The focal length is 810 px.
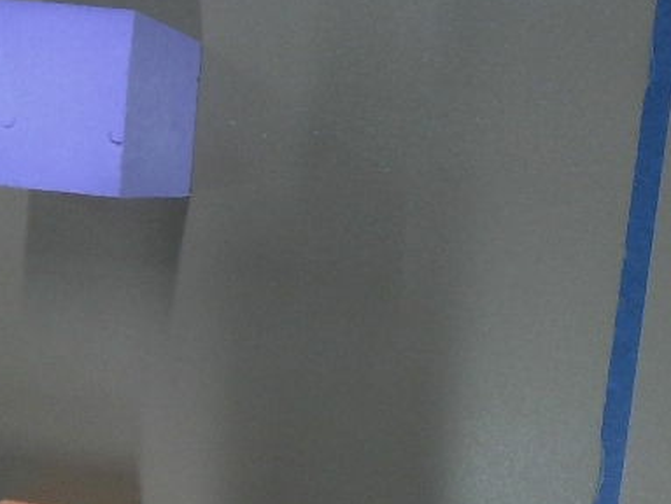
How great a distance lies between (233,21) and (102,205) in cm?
8.9

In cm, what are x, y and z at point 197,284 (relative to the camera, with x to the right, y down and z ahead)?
(-5.4, 1.2, 32.5)

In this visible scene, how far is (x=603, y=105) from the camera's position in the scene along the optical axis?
0.951 ft

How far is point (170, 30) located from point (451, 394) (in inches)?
6.64

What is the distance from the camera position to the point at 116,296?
0.332m

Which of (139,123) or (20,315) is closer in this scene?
(139,123)

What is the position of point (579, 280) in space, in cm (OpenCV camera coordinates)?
(9.1, 1.1, 29.7)

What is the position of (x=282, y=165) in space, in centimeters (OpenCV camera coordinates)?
(-2.0, -3.4, 31.5)

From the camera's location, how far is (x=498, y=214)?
0.301 meters

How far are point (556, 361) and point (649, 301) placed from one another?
0.135 ft

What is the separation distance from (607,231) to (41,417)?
0.774 feet

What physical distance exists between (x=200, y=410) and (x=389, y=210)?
0.358 ft

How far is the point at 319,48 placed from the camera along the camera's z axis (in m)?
0.308

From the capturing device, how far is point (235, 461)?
0.329m

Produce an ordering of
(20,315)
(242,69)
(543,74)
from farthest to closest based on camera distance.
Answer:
(20,315) → (242,69) → (543,74)

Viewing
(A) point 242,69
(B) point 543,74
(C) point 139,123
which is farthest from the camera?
(A) point 242,69

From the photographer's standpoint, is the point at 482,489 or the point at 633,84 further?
the point at 482,489

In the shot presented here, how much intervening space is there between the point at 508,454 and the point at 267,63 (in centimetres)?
17.6

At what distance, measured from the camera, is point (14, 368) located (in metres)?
0.343

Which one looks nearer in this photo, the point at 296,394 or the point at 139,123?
the point at 139,123

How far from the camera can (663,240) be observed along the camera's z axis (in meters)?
0.290

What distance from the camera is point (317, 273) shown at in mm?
316

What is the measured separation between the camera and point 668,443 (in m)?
0.296
